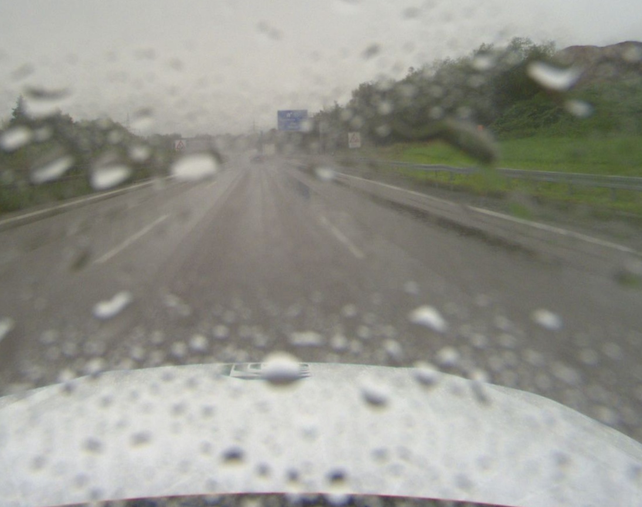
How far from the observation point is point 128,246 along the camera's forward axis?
8996mm

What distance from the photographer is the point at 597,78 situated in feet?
220

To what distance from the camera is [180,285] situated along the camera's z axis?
6560 mm

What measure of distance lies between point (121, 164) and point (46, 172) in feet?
34.1

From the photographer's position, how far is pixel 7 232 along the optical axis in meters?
10.7

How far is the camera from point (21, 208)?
1584 cm

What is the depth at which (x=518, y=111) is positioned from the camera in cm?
6006

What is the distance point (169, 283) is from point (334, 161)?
5436 cm

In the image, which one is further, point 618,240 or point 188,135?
point 188,135

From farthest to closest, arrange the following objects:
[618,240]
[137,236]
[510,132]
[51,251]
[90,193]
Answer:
[510,132], [90,193], [137,236], [618,240], [51,251]

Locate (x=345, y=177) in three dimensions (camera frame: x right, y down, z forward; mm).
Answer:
(2304, -7985, 60179)

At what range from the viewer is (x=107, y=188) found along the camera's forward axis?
24862 millimetres

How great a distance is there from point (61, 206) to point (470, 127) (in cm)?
6259

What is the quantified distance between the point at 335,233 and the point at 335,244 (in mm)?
1123

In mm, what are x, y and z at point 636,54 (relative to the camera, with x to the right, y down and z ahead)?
(36846, -23458, 68997)

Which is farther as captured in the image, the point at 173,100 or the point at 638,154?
the point at 173,100

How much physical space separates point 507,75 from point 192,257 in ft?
205

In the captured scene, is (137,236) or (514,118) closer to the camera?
(137,236)

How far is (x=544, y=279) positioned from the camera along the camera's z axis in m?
7.02

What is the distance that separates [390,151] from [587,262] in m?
52.7

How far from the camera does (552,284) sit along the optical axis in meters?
6.58

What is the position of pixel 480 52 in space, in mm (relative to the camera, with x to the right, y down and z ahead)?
(18836, -23783, 67631)

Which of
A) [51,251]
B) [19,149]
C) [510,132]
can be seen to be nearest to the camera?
[51,251]
